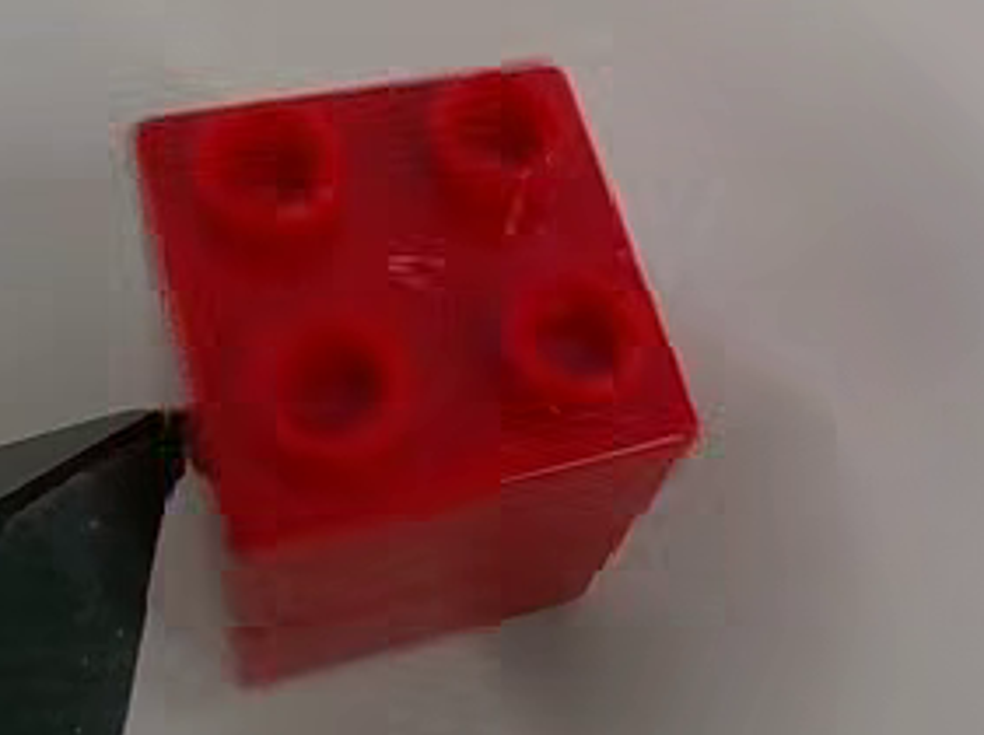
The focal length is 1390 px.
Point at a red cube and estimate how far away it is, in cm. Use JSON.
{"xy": [446, 414], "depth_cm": 9.5}
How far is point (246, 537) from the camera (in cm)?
9.0
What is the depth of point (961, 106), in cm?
15.3
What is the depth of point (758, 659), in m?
0.122
